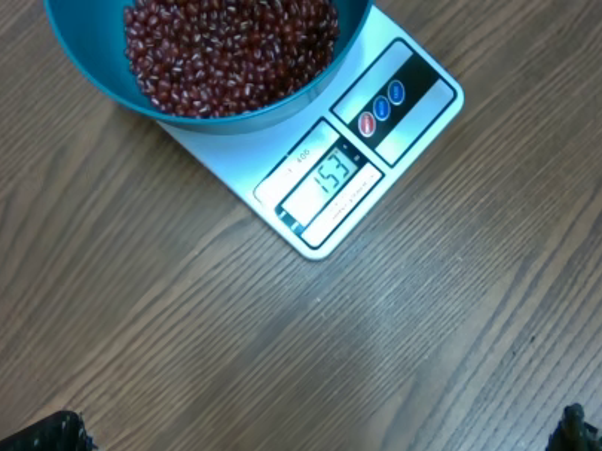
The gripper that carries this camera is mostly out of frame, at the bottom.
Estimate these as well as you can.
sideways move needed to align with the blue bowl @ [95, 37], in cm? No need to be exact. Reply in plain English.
Close to 13 cm to the left.
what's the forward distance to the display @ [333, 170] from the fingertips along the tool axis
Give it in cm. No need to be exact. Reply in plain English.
That'd be 24 cm.
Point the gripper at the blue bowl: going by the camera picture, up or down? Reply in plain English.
It's up.
